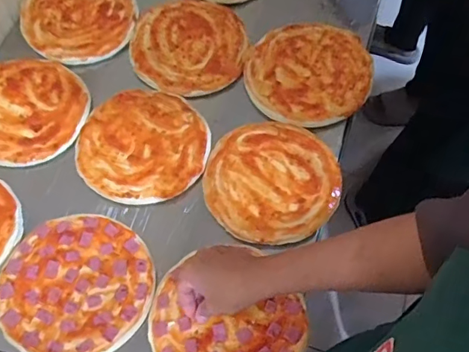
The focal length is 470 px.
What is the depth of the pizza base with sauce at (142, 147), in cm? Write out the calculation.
Endpoints: (75, 145), (211, 145)
Actual size ≈ 20.8 cm
Size in pixels = 211 − 75 = 136 px
Distance from the camera = focal length × actual size ÷ size in pixels = 470 × 20.8 ÷ 136 = 71.9 cm
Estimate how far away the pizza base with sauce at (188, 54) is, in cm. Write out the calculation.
Endpoints: (129, 46), (249, 46)
Actual size ≈ 20.3 cm
Size in pixels = 249 − 129 = 120 px
Distance from the camera = focal length × actual size ÷ size in pixels = 470 × 20.3 ÷ 120 = 79.5 cm
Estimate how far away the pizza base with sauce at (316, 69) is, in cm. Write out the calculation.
Endpoints: (243, 76), (373, 76)
Actual size ≈ 21.4 cm
Size in pixels = 373 − 243 = 130 px
Distance from the camera = focal length × actual size ÷ size in pixels = 470 × 21.4 ÷ 130 = 77.4 cm
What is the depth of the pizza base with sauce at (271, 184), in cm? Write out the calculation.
Endpoints: (202, 183), (342, 183)
Actual size ≈ 20.7 cm
Size in pixels = 342 − 202 = 140 px
Distance from the camera = focal length × actual size ÷ size in pixels = 470 × 20.7 ÷ 140 = 69.5 cm
